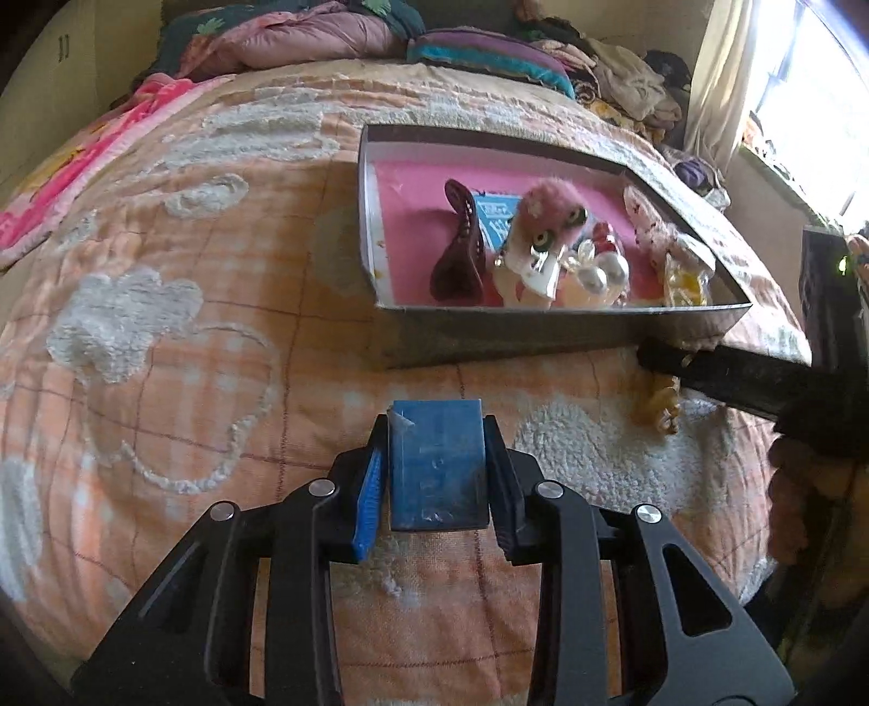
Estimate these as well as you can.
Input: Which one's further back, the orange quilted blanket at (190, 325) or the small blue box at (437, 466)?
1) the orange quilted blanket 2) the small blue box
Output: 1)
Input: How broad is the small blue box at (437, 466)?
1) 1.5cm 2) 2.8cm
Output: 2)
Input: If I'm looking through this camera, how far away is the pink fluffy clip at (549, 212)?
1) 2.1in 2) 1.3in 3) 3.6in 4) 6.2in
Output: 4)
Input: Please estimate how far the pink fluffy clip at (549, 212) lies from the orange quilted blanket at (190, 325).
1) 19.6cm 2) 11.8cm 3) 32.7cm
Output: 1)
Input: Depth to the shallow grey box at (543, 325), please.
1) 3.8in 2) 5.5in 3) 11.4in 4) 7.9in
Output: 2)
